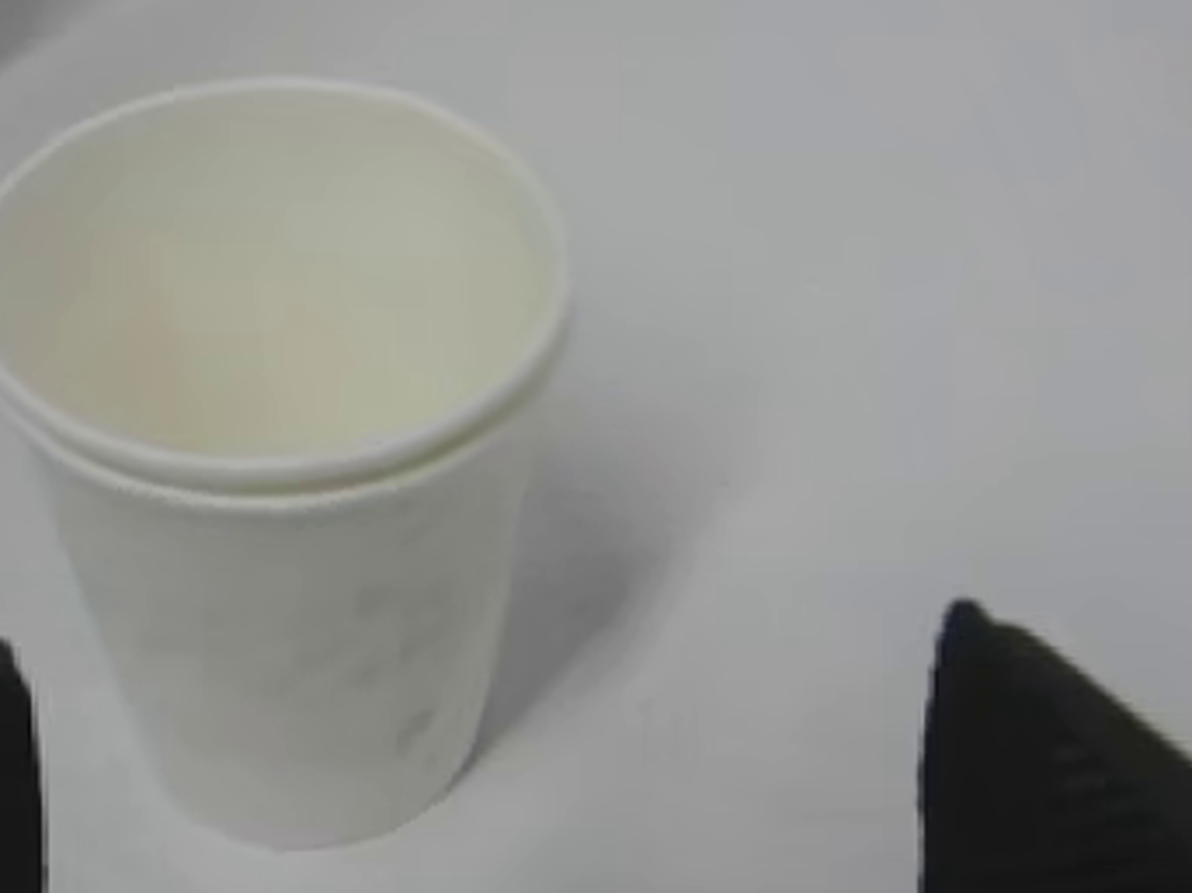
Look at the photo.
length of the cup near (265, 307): 102 millimetres.
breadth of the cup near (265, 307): 66 millimetres.
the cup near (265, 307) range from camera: 240 millimetres.
